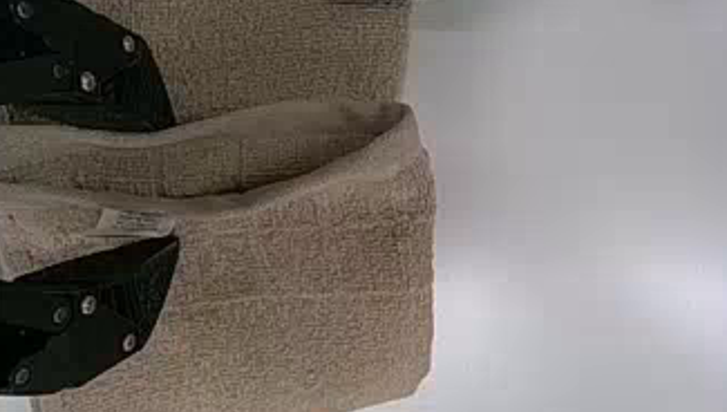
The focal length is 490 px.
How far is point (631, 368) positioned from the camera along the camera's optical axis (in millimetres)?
394

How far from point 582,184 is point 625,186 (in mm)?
32

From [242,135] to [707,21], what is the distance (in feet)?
0.824

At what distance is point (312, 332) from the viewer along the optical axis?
0.229 m

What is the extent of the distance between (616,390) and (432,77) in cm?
32.3

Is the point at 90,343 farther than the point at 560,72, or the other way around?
the point at 560,72

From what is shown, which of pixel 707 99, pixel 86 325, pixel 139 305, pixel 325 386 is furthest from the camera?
pixel 707 99

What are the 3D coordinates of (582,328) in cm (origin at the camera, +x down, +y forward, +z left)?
(8.6, 35.2, -15.5)

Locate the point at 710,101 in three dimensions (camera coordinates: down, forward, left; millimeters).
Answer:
(-61, 288, -203)

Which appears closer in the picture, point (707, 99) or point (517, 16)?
point (517, 16)

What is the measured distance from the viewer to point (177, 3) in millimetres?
175

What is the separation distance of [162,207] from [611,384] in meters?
0.376

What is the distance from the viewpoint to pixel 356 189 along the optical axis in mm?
208

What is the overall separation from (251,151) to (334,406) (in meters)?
0.139

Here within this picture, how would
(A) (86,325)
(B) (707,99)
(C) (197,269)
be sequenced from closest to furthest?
(A) (86,325), (C) (197,269), (B) (707,99)

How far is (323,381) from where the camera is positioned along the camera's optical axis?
9.45 inches

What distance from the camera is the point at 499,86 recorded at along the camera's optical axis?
24.1cm

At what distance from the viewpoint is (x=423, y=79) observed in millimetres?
227

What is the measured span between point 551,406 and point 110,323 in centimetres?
34.8

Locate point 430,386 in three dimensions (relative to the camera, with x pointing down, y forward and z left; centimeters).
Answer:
(12.1, 33.1, -4.5)

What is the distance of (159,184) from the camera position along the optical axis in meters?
0.188

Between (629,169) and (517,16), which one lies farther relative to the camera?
(629,169)

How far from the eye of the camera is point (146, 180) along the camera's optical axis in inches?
7.30
